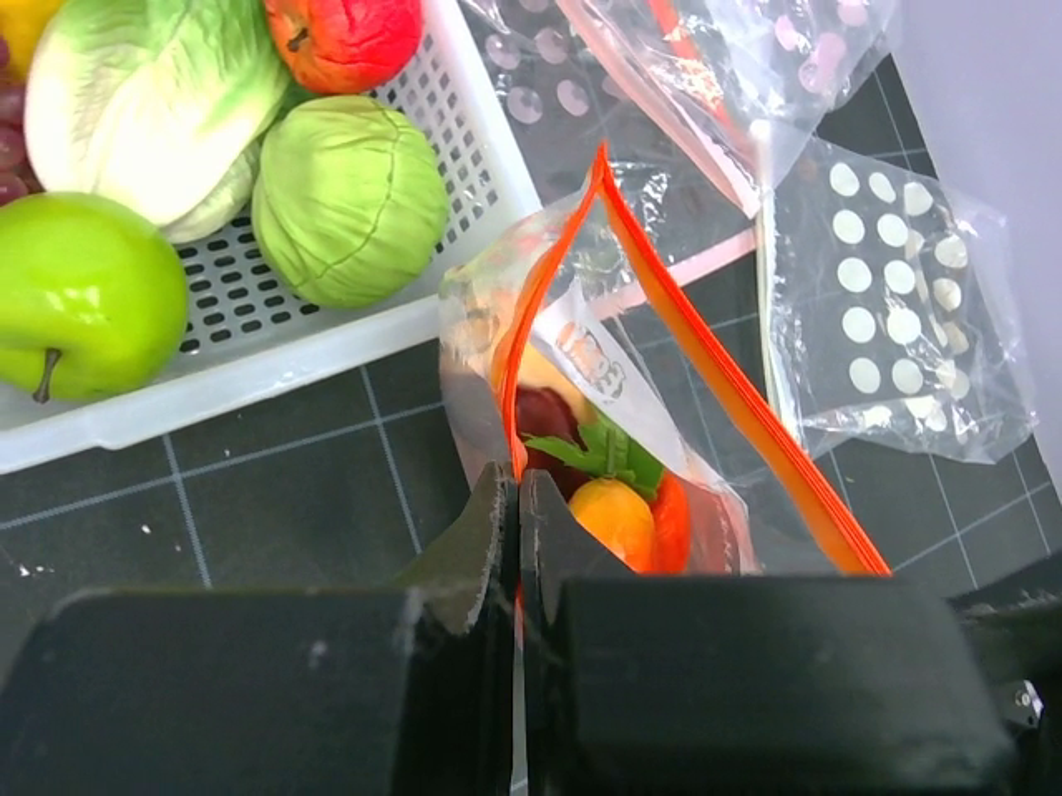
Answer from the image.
<question>Which way should the camera turn, right or left, for the green apple to leave the frame before whatever is at the centre of the current view does?
[A] right
[B] left</question>
<answer>A</answer>
<question>Would turning the camera right swing it toward or away from the green apple?
[A] away from
[B] toward</question>
<answer>A</answer>
